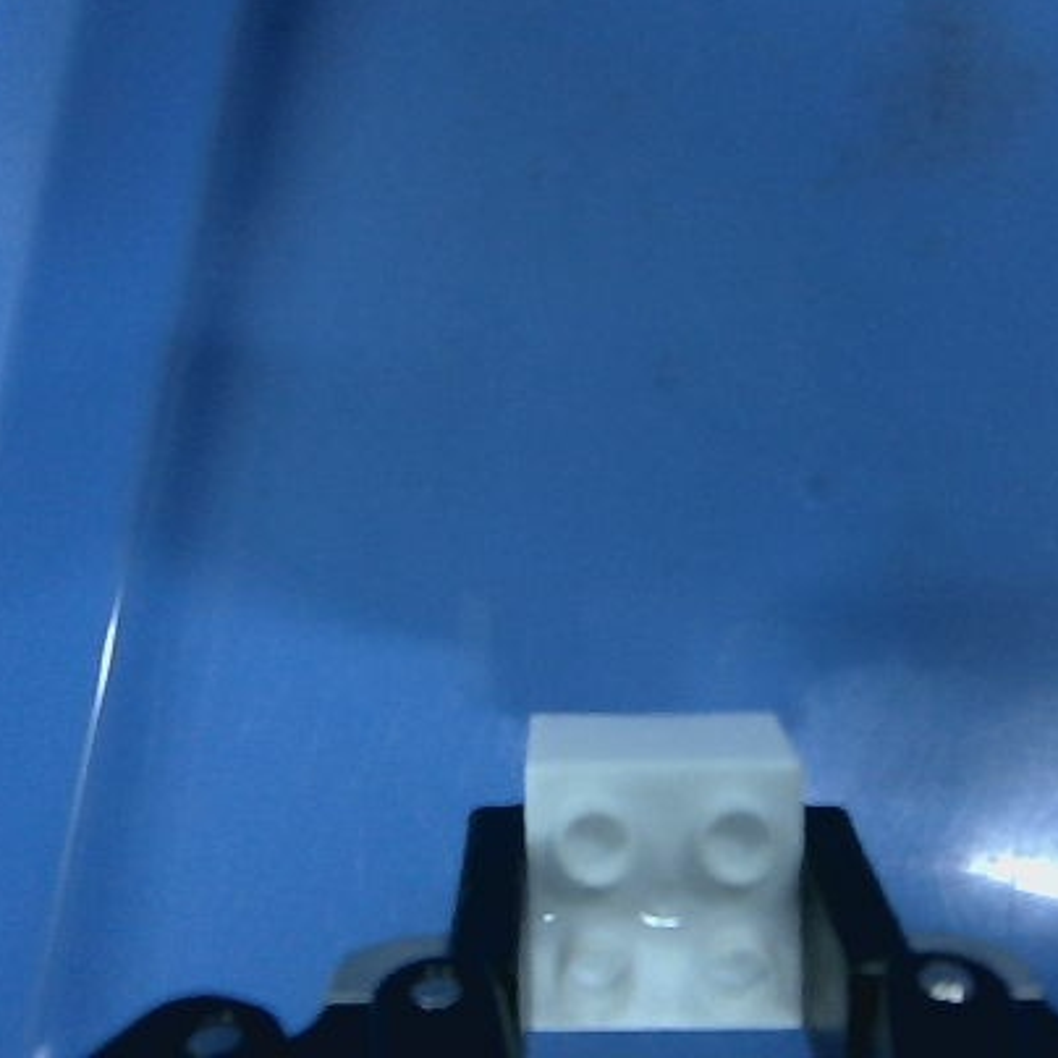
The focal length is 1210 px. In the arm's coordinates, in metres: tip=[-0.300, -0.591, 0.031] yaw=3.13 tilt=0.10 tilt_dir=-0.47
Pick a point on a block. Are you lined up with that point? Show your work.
Block: at (663, 815)
Where the gripper would land: (669, 868)
Error right in the picture ≈ 0.000 m
Error up in the picture ≈ 0.014 m
Picture right, in the arm's axes = (cos(yaw), sin(yaw)) = (cos(3.13), sin(3.13)) = (-1.000, 0.012)
Picture up, in the arm's axes = (-sin(yaw), cos(yaw)) = (-0.012, -1.000)
Move = error right · picture right + error up · picture up = 0.000 · (-1.000, 0.012) + 0.014 · (-0.012, -1.000) = (0.000, -0.014) m
Target = tip + move = (-0.300, -0.591) + (0.000, -0.014) = (-0.300, -0.605) m
Distance to move = √(0.000² + (-0.014)²) = 0.014 m
Lined up (within 0.02 m)? 0.014 < 0.02, so yes
